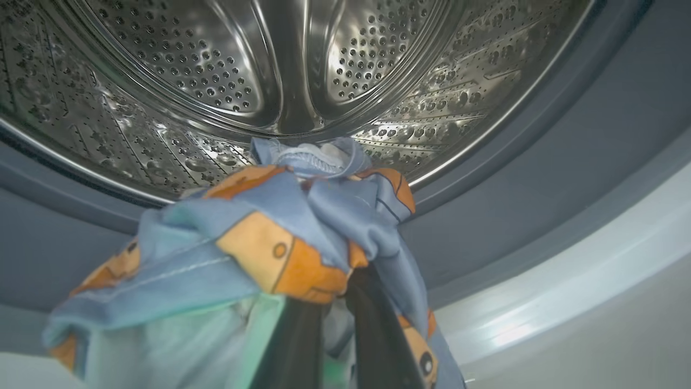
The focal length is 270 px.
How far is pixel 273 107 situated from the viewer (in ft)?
1.296
